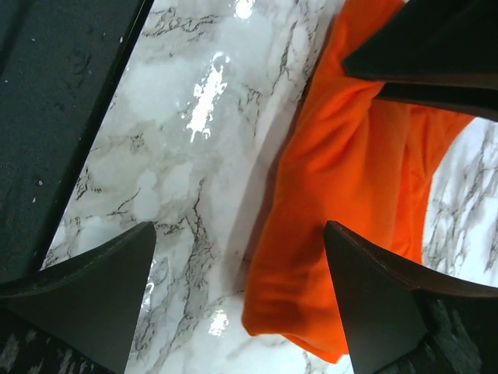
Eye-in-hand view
How far to go forward till I'm level with the orange fabric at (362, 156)? No need to be exact. About 44 mm, forward only.
How far do I need to slide sideways to line up with the orange fabric? No need to be exact. About 69 mm to the right.
